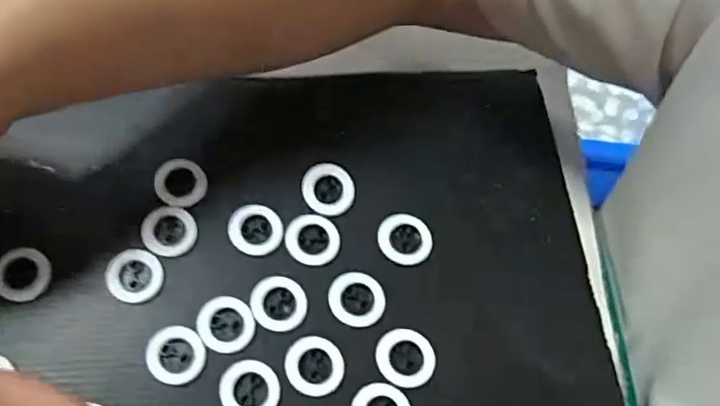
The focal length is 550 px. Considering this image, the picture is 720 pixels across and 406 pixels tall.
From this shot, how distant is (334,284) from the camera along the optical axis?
0.288m

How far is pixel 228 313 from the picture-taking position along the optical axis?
272mm

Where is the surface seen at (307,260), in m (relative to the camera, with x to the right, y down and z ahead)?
(-0.029, 0.031, 0.291)

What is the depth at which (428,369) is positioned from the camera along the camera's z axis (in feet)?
0.902

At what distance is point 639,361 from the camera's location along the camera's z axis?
0.993 ft

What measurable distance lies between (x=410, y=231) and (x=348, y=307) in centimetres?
5.5

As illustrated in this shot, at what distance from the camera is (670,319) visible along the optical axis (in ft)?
0.940

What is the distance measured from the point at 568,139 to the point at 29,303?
324mm

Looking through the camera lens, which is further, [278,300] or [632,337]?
[632,337]

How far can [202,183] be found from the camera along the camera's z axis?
30.3 cm

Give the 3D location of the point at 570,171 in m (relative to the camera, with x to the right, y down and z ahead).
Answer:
(0.125, -0.018, 0.354)

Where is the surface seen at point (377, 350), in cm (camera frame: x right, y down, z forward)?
(0.8, 7.5, 27.8)

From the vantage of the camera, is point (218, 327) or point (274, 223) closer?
point (218, 327)

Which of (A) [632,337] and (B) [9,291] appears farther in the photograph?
(A) [632,337]

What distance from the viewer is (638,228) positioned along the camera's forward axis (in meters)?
0.300

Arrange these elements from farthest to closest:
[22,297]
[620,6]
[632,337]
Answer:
1. [632,337]
2. [22,297]
3. [620,6]

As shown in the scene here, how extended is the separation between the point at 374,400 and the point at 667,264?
154mm

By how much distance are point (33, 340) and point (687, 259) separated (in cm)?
31.6

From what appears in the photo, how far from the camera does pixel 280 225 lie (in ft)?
0.970

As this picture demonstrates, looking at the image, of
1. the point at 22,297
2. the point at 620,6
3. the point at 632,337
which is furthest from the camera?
the point at 632,337

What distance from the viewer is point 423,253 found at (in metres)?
0.301

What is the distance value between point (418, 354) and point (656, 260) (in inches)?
4.91

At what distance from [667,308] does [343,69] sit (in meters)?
0.219
